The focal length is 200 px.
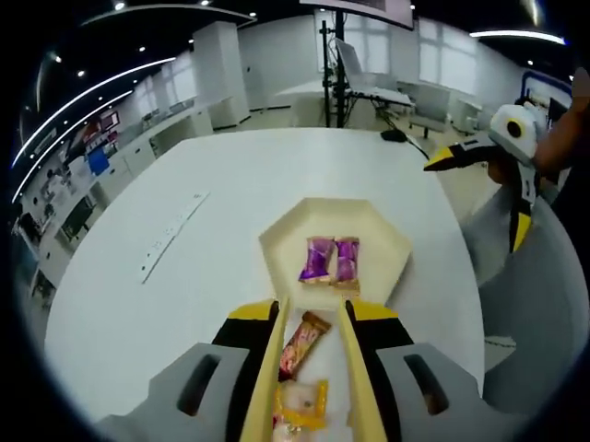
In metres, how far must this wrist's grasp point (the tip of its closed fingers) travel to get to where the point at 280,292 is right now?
0.118

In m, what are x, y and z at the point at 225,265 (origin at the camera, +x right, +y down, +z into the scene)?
(-0.137, 0.078, 0.288)

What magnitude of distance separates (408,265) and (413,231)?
74 mm

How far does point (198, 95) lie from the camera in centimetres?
319.1

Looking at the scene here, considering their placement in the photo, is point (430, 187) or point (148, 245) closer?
point (148, 245)

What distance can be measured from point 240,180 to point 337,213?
27.8 centimetres

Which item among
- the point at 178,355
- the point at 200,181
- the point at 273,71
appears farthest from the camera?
the point at 273,71

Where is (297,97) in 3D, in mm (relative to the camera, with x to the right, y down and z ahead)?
(-136, -1306, 1815)

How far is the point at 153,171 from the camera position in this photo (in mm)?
640

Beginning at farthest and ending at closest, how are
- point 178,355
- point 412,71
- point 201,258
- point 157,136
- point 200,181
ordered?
point 412,71, point 157,136, point 200,181, point 201,258, point 178,355

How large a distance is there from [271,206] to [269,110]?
473.9 cm

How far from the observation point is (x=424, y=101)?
1996 mm

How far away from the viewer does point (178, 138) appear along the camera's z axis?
2314mm

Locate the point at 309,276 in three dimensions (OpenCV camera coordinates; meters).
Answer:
(-0.001, 0.077, 0.248)

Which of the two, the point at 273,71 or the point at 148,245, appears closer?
the point at 148,245

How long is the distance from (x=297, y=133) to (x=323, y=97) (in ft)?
4.596

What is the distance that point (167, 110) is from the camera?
9.554 feet

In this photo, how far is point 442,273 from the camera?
0.242m

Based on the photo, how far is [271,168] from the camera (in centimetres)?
50.6

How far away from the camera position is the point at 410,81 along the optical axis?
3.015 meters

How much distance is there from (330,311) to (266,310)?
16.0 centimetres

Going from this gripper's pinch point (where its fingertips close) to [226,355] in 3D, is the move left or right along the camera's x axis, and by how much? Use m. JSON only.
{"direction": "left", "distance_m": 0.029}

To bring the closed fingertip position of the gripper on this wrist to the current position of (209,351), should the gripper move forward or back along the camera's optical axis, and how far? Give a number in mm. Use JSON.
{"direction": "back", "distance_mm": 70}

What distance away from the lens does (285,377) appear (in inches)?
6.23

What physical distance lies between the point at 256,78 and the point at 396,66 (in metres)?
3.167

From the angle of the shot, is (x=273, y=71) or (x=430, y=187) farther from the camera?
(x=273, y=71)

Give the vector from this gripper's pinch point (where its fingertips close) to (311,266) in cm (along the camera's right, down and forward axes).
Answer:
(0.4, 1.4, 12.8)
